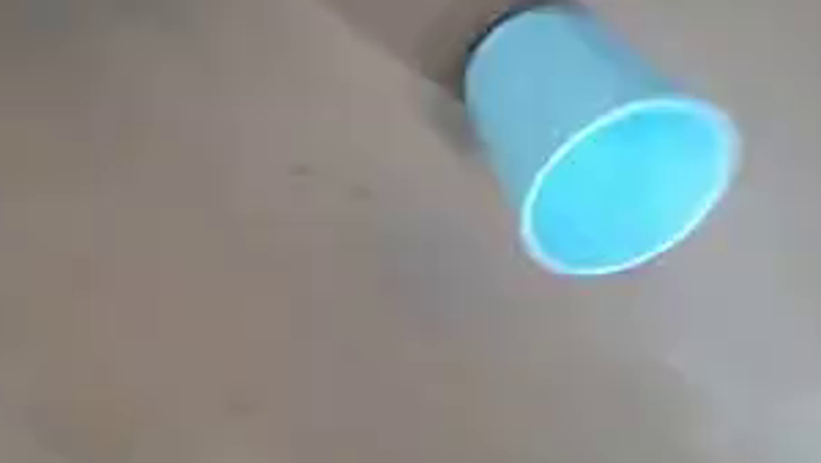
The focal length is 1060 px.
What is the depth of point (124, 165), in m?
0.41
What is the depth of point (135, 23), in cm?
37.6
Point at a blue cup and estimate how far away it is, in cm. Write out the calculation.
Position in the image: (614, 163)
Opposite edges: (467, 69), (691, 231)
Size in pixels = √((691 - 467)² + (231 - 69)²) = 276 px
Physical size ≈ 10.2 cm
Distance from the camera = focal length · physical size / size in pixels = 1060 · 10.2 / 276 = 39.2 cm
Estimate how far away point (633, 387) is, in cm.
59.0
